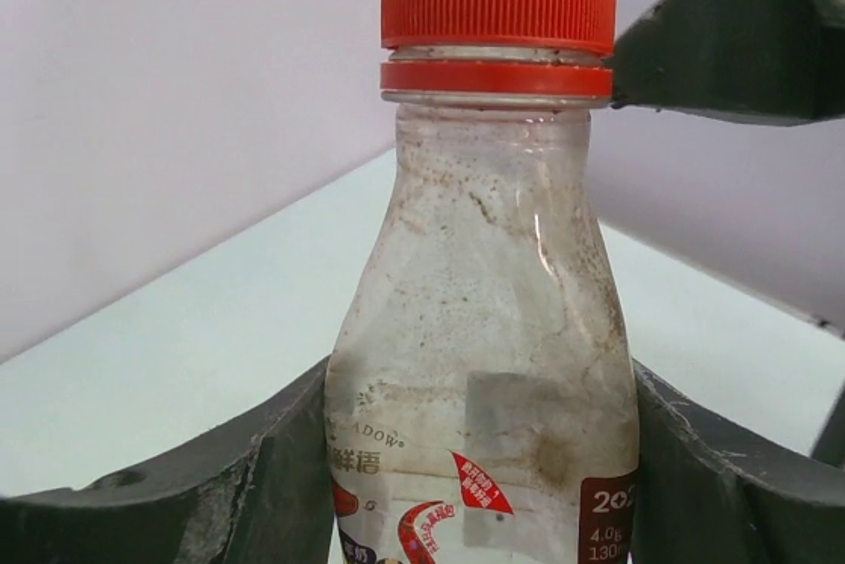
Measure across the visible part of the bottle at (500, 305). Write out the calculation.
Physical size ≈ 5.3 cm
Opposite edges: (352, 305), (619, 305)
Apparent size = 619 − 352 = 267 px
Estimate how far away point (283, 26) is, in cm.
70.3
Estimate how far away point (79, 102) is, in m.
0.57
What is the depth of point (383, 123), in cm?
91.3
